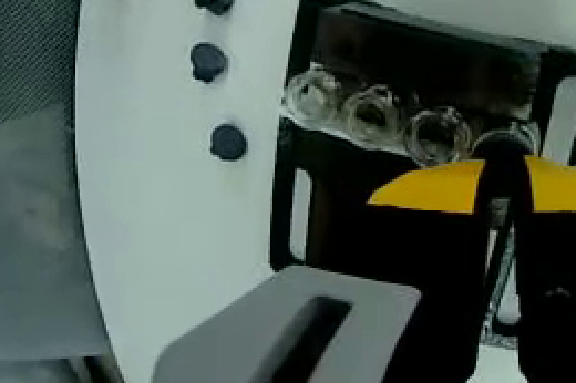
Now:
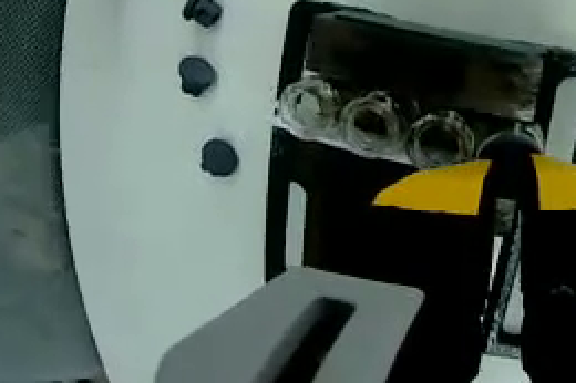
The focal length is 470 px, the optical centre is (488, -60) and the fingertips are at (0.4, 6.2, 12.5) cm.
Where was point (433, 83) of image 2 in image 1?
[435, 78]
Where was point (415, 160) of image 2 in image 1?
[412, 153]
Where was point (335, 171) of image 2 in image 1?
[339, 161]
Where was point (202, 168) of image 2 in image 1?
[211, 152]
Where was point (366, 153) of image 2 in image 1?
[366, 145]
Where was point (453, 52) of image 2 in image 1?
[455, 48]
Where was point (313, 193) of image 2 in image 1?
[319, 181]
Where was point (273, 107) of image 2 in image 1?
[280, 96]
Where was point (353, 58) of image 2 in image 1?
[357, 52]
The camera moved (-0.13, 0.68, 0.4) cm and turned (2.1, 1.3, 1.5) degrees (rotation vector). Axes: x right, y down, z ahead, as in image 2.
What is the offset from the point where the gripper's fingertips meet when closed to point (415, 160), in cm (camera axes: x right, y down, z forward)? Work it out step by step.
Match in image 1: (412, 153)
Lens distortion: large, but it mostly cancels out here
With the camera's turn undone = (412, 153) rotated by (-2.1, -1.3, -1.5) degrees = (406, 177)
Disparity in y = 177 − 160 = 17 px
Pixels from centre = 177 − (-60) = 237 px
Depth = (focal length × move down − pixels from centre × move ahead) ÷ disparity = (470 × 0.68 − 237 × 0.4) ÷ 17 = (319.6 − 94.8) ÷ 17 = 224.8 ÷ 17 = 13.2 cm
Right of the camera ≈ -2.3 cm
Down from the camera ≈ 6.8 cm
Offset = (right, down, depth) − fingertips = (-2.3, 6.8, 13.2) − (0.4, 6.2, 12.5) = (-2.7, 0.6, 0.7) cm
Between the fingers? maybe
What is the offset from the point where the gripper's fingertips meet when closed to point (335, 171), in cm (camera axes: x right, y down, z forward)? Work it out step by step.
Match in image 1: (339, 161)
Lens distortion: too large to triangulate
Estimated depth ≈ 17.0 cm
Right of the camera ≈ -6.3 cm
Down from the camera ≈ 9.6 cm
Offset = (right, down, depth) − fingertips = (-6.3, 9.6, 17.0) − (0.4, 6.2, 12.5) = (-6.7, 3.4, 4.5) cm
Between the fingers? no
